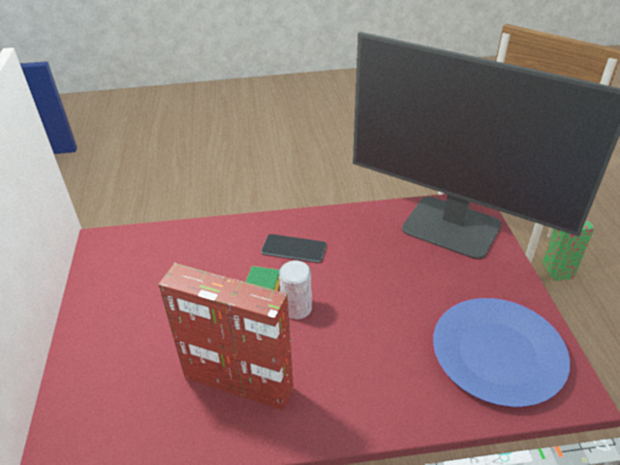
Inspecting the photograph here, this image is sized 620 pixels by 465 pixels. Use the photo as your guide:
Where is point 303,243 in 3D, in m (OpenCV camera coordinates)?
(-0.016, 0.028, 1.431)

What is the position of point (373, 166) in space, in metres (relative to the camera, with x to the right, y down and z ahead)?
(0.165, -0.172, 1.490)

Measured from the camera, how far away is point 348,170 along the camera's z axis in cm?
290.8

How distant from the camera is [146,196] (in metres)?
2.78

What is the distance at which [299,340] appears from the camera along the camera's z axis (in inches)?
47.97

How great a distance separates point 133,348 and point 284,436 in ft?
1.26

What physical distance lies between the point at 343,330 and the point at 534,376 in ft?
1.29

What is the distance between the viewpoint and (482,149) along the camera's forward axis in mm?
1293

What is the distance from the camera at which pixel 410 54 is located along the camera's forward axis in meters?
1.25

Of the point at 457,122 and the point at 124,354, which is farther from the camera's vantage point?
the point at 457,122

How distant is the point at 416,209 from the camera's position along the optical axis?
152.0 cm

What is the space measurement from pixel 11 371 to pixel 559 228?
3.834ft

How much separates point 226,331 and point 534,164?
2.476 ft

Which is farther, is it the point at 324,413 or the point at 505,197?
the point at 505,197

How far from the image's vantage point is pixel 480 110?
1.24m

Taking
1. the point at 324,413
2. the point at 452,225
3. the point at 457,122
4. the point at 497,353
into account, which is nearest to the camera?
the point at 324,413

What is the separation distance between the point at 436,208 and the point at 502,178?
24.2 centimetres

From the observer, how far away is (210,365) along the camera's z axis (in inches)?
42.64

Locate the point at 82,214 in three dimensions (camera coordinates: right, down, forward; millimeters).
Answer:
(-1061, -84, 2680)

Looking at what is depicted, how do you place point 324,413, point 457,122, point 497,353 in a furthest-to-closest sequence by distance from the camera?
1. point 457,122
2. point 497,353
3. point 324,413

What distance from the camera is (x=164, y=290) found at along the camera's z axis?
97.5 centimetres

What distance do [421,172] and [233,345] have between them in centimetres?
67.7
